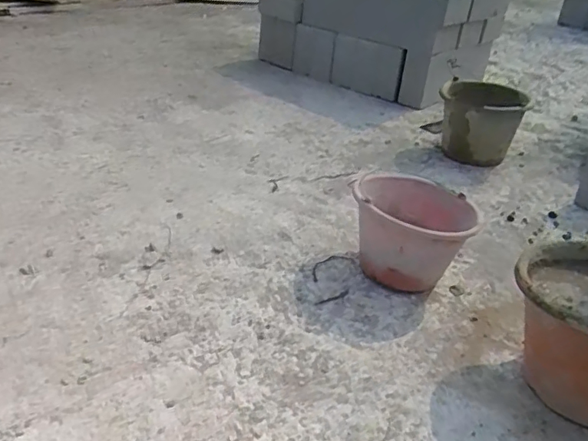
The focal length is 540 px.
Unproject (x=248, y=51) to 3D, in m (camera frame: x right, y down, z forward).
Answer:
(-0.213, -0.786, 2.519)

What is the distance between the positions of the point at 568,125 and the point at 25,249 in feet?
6.056

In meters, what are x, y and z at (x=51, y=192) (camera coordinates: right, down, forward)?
(-0.560, -0.065, 1.245)

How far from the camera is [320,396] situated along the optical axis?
0.800 m

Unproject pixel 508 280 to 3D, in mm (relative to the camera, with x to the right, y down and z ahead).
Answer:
(432, 121, 1089)

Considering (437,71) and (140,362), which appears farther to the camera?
(437,71)

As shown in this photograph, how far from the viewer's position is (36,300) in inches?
36.34

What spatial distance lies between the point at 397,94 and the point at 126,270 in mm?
1349

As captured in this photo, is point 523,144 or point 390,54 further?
point 390,54

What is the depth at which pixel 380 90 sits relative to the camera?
2.048m

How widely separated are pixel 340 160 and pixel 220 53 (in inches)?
48.89

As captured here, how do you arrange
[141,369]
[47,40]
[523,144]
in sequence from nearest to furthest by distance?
[141,369], [523,144], [47,40]

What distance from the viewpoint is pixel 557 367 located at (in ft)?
2.542

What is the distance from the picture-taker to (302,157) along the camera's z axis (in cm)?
154.2

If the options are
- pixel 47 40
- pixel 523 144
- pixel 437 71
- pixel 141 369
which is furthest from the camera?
pixel 47 40

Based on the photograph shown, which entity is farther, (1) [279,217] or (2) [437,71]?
(2) [437,71]

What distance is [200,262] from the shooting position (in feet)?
3.479

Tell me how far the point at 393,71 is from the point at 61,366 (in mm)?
1596

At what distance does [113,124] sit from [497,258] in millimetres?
1123

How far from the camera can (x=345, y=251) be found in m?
1.151

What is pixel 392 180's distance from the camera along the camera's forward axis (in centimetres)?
114.2

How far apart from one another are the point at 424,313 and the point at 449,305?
0.203 feet

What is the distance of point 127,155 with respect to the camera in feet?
4.742
